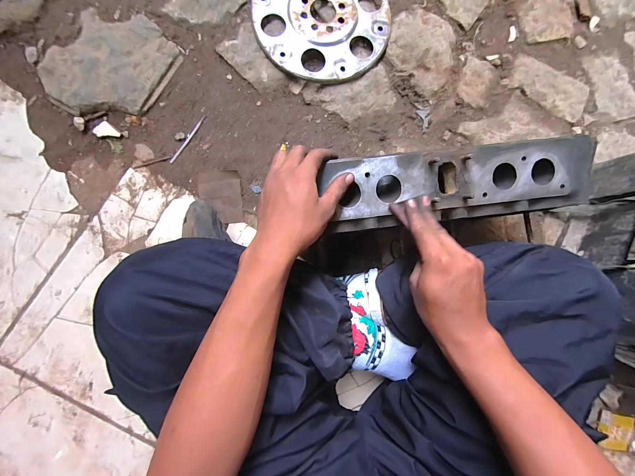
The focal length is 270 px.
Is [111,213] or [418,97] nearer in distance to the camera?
[111,213]

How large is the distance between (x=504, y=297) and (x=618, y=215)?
37.8 cm

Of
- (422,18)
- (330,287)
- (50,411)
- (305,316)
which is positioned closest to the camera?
(305,316)

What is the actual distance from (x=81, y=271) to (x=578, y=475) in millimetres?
681

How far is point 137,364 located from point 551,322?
449 mm

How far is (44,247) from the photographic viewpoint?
1.506ft

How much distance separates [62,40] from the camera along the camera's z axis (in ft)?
1.499

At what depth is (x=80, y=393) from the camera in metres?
0.451

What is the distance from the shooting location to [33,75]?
18.03 inches

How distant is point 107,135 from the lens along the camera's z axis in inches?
18.70

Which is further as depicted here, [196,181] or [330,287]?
[196,181]

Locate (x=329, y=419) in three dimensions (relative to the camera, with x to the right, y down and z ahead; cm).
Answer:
(1.8, 27.2, 40.4)

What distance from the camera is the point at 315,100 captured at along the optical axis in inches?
20.53

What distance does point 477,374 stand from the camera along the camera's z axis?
27.4 centimetres

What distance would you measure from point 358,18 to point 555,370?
2.092 feet

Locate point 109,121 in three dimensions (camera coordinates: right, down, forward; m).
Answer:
(-0.368, -0.206, 0.476)

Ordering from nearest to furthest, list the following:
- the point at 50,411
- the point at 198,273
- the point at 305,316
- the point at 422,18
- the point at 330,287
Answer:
1. the point at 198,273
2. the point at 305,316
3. the point at 330,287
4. the point at 50,411
5. the point at 422,18

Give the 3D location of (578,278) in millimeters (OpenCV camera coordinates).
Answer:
(305, 47, 313)

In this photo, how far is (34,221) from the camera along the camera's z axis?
457 mm

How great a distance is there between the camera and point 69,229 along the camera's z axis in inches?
18.38

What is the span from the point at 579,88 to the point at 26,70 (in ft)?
3.516

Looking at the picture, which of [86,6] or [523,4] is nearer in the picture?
[86,6]

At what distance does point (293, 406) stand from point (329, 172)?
289 mm
